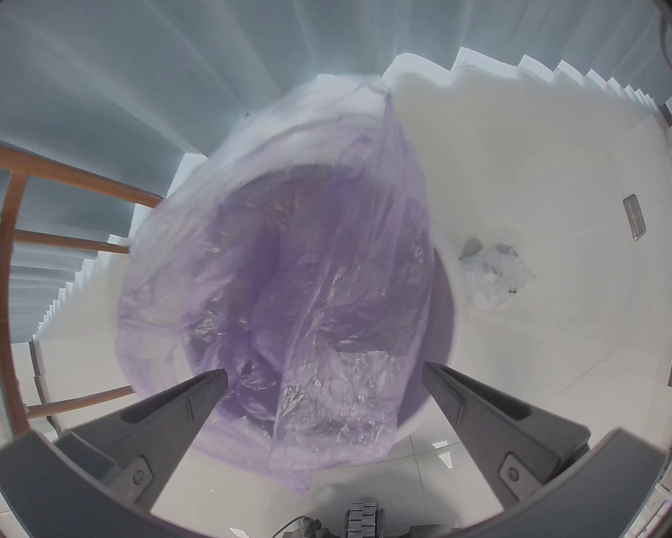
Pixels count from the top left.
Is the camera closer to the point at (x=411, y=91) than to the point at (x=492, y=330)? Write 1 for yes and 0 for no.
0

The point at (x=434, y=82) vs the point at (x=508, y=279): is the first one nearer the camera? Write 1 for yes and 0 for no.
0

Find the depth of the point at (x=467, y=161).
36.1 cm

I want to know how far the point at (x=387, y=112) is from the camera.
39.3 cm

What depth does the camera see the point at (x=458, y=214) at?
35.8 cm

Not the pixel distance, the real one: how far is the point at (x=458, y=214) from the point at (x=434, y=82)?
35.2 cm

